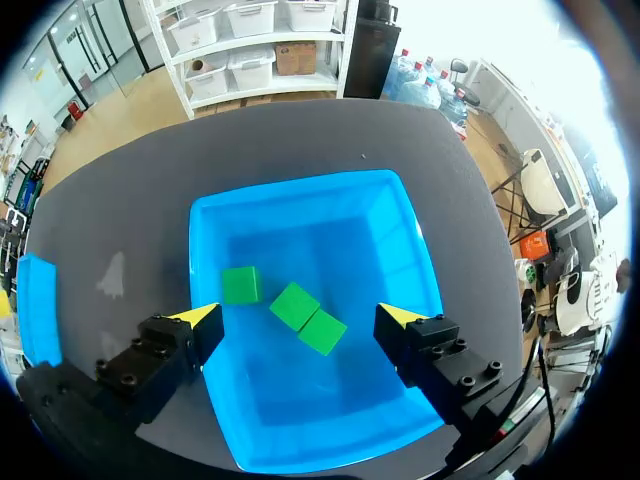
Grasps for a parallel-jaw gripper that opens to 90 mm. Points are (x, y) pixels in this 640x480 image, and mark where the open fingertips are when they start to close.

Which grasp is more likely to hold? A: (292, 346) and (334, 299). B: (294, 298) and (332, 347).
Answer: A

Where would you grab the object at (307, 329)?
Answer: [[288, 338], [327, 296]]

